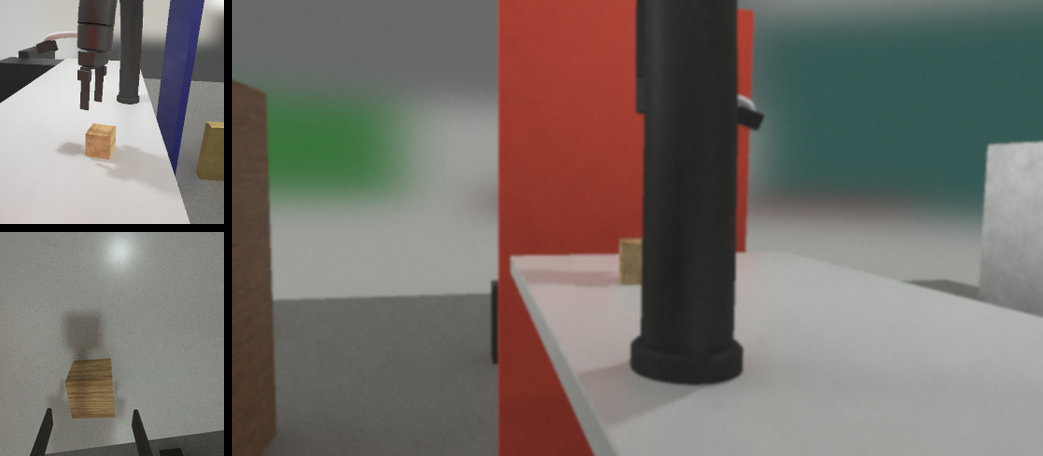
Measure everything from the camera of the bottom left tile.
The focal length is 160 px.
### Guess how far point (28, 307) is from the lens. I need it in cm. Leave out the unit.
20.8

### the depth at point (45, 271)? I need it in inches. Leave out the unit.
7.6

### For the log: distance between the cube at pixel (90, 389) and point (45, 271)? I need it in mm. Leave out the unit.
161

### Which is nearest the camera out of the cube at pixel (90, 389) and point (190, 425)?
cube at pixel (90, 389)

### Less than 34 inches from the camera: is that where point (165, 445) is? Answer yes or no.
No

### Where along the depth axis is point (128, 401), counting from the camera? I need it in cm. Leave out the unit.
27.1

